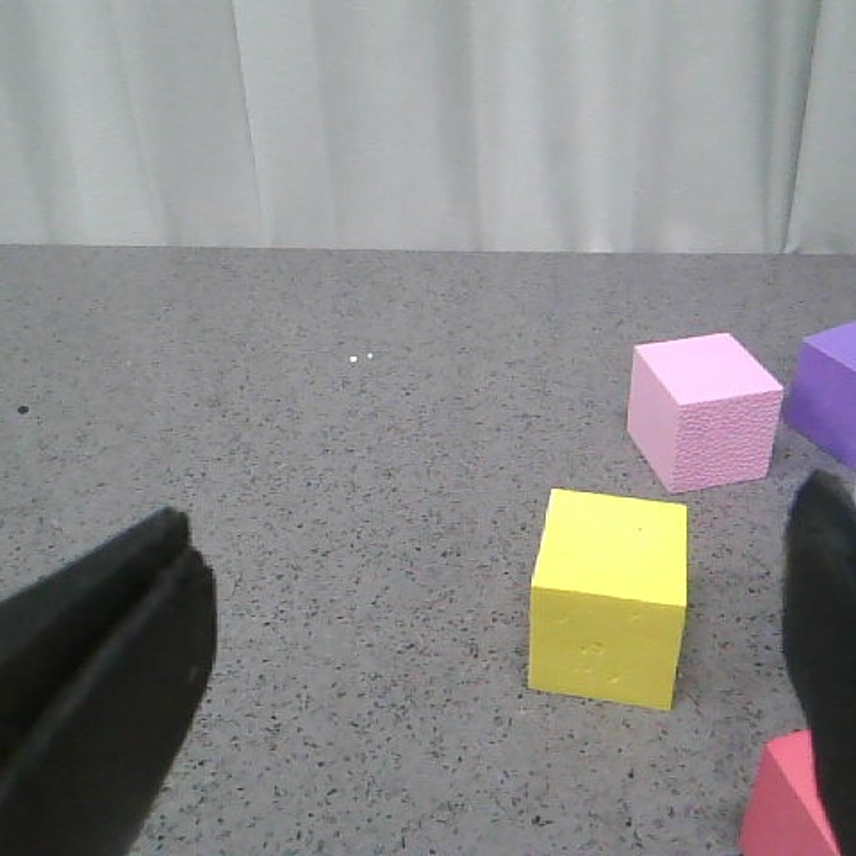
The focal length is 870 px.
Please check if the yellow cube at (610, 575)'s width goes beyond 3.3 inches.
No
Let me know the length of the yellow cube at (610, 575).
The overall length of the yellow cube at (610, 575) works out to 3 inches.
What depth would a depth sensor at the camera report for the yellow cube at (610, 575)?
The depth at the yellow cube at (610, 575) is 13 inches.
